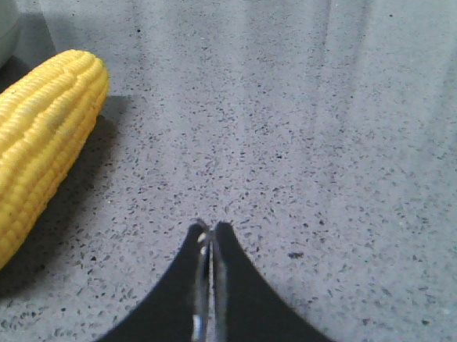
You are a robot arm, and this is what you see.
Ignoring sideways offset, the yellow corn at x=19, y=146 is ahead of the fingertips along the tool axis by 5.0 cm.
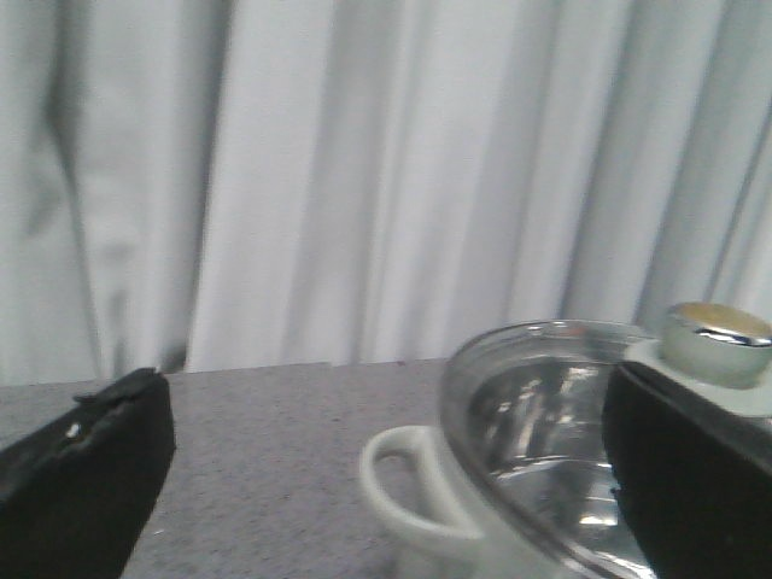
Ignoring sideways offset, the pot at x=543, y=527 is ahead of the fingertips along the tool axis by 6.7 cm.
